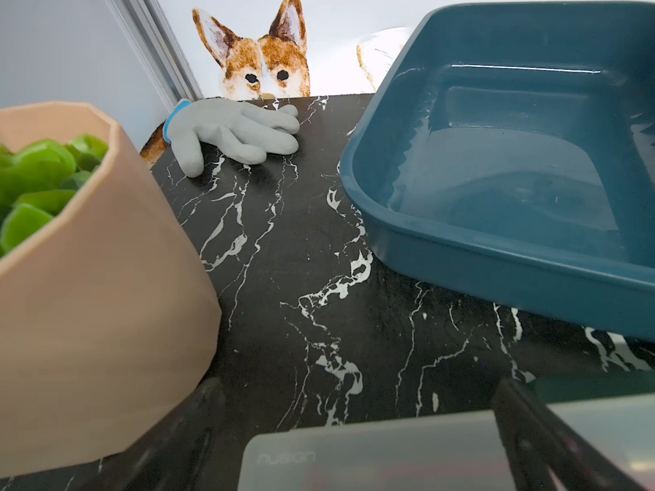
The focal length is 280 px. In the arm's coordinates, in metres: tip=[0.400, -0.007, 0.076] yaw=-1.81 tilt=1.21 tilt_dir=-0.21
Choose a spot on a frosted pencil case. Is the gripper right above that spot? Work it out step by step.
Frosted pencil case: pixel (369, 458)
Going straight down, the gripper lands at: (368, 417)
Offset right in the picture ≈ 0.001 m
Offset up in the picture ≈ -0.014 m
Picture right, in the arm's axes = (cos(yaw), sin(yaw)) = (cos(-1.81), sin(-1.81)) = (-0.237, -0.972)
Picture up, in the arm's axes = (-sin(yaw), cos(yaw)) = (0.972, -0.237)
Move = offset right × picture right + offset up × picture up = 0.001 × (-0.237, -0.972) + (-0.014) × (0.972, -0.237) = (-0.014, 0.002) m
Goal = tip + move = (0.400, -0.007) + (-0.014, 0.002) = (0.386, -0.005) m
Distance to move = √((-0.014)² + 0.002²) = 0.014 m
Lined up (within 0.02 m)? 0.014 < 0.02, so yes
